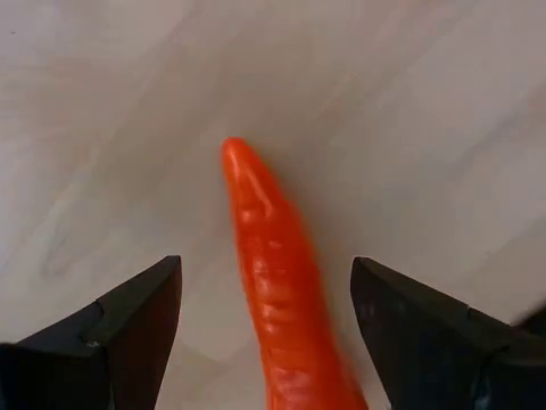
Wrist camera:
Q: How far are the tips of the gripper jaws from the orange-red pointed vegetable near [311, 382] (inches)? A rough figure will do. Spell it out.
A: two inches
